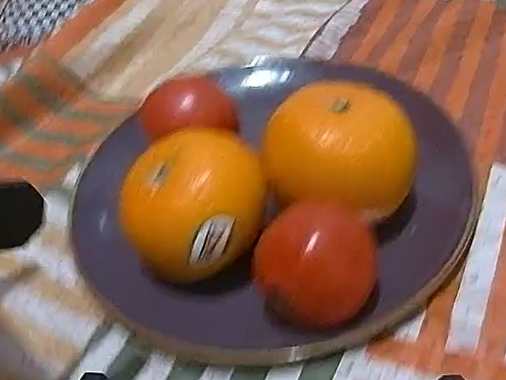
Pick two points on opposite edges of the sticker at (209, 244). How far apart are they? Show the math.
Physical span ~ 2.0 cm
Opposite edges: (203, 265), (218, 215)
Span in the image = sqrt((218 - 203)**2 + (265 - 215)**2) = 52 px
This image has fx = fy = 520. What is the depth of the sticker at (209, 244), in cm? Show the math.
Distance from the camera = focal length * physical span / span in the image = 520 * 2.0 / 52 = 20.0 cm
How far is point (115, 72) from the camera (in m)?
0.356
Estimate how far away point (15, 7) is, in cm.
80.1
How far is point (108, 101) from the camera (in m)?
0.342
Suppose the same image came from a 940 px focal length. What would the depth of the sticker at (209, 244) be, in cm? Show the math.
Distance from the camera = focal length * physical span / span in the image = 940 * 2.0 / 52 = 36.2 cm
